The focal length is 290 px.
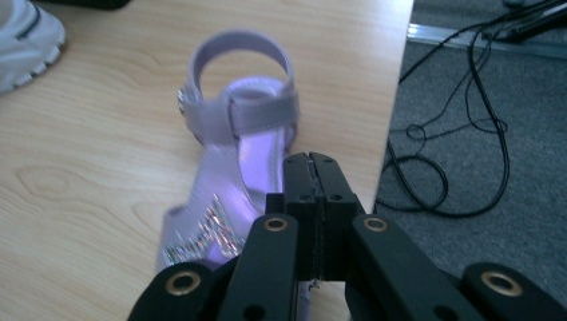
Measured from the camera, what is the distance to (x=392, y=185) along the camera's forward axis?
0.846 m

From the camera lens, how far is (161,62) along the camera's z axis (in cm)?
24.8

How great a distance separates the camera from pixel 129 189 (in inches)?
7.29

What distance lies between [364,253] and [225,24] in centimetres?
26.0

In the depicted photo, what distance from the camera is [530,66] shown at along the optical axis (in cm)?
100.4

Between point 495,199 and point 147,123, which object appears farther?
point 495,199

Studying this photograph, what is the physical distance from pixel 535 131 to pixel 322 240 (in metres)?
1.105

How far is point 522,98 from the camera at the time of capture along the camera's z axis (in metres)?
0.943

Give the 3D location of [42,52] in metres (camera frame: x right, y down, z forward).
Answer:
(-0.206, -0.092, 0.247)

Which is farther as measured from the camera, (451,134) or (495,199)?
(451,134)

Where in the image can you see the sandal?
[241,161]

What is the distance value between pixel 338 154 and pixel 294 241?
12.6 centimetres

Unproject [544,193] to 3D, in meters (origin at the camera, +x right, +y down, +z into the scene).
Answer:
(0.711, 0.091, 0.783)

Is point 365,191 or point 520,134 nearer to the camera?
point 365,191

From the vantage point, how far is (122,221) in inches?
6.87

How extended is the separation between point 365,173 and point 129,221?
14.6 cm

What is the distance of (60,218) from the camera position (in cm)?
17.9

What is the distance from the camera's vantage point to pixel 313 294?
5.62 inches
